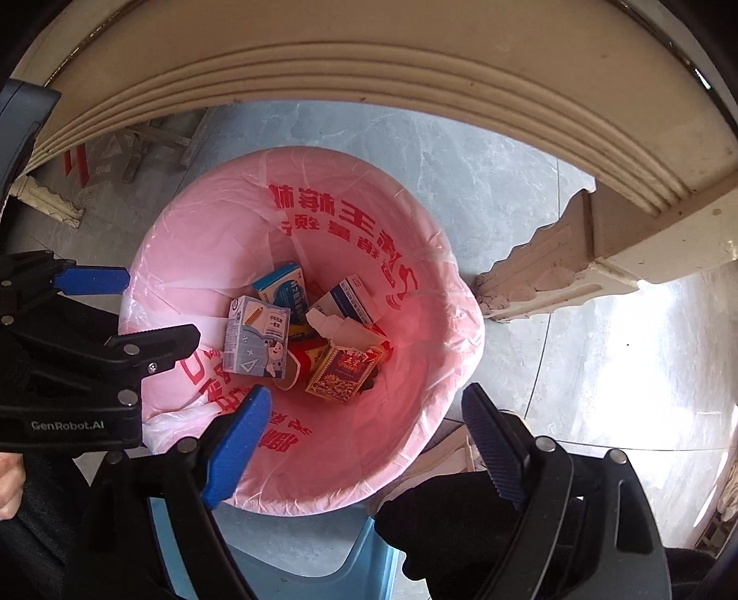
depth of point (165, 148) Roughly 20.1 inches.
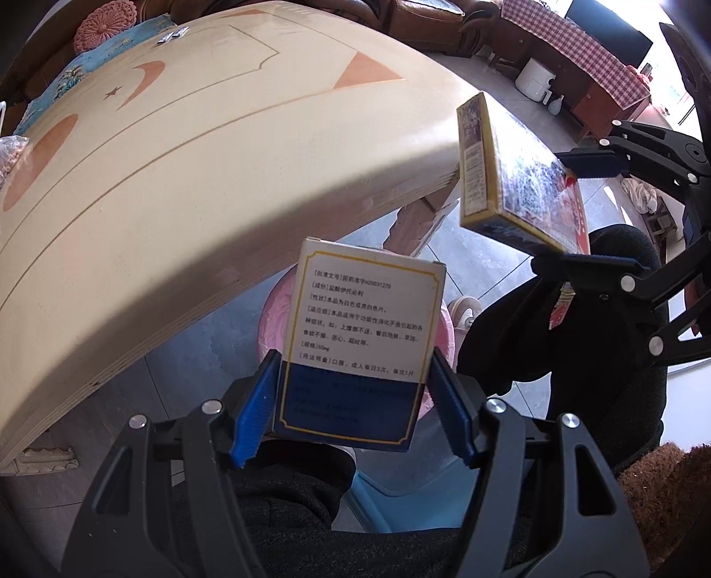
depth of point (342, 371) Roughly 4.1 inches.
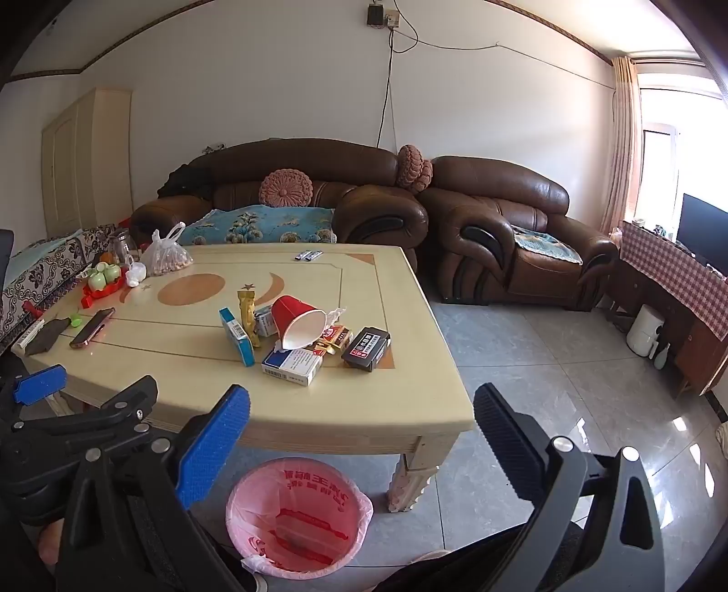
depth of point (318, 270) Roughly 31.7 inches.
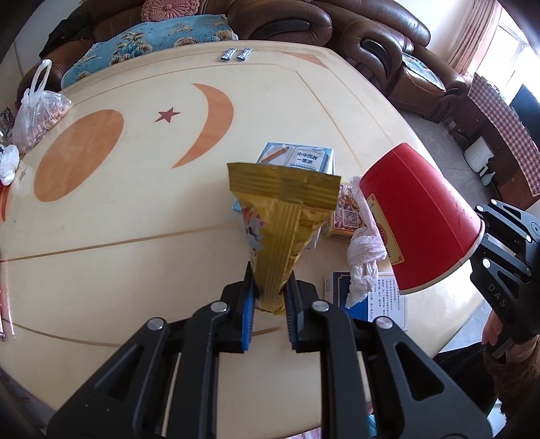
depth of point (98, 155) Roughly 8.0 inches.
